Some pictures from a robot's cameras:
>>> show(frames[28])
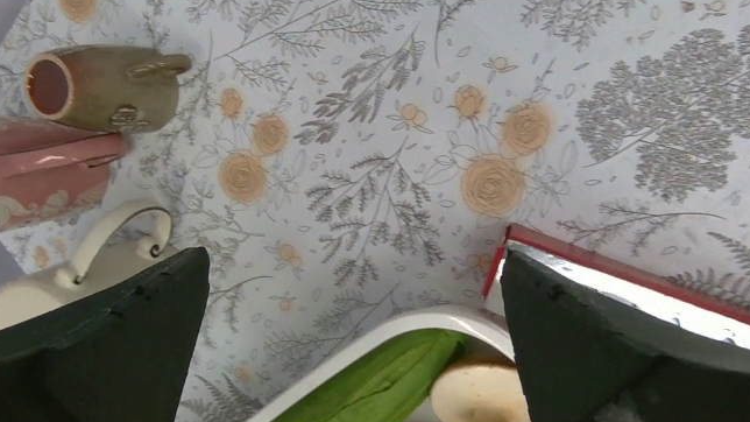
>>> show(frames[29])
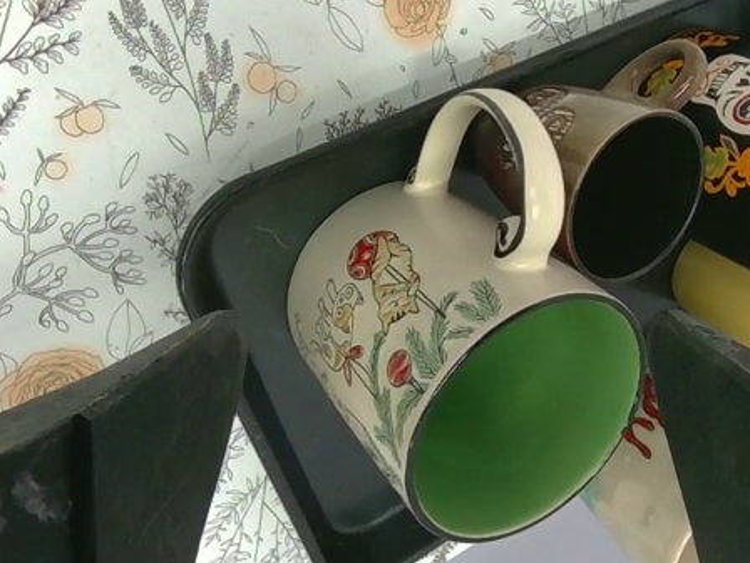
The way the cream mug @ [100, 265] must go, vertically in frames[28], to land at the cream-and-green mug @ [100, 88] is up.
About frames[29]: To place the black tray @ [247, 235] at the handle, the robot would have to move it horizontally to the right in the image.
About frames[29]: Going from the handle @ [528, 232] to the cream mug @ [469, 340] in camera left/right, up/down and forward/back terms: 2 centimeters to the left, 3 centimeters down and 1 centimeter back.
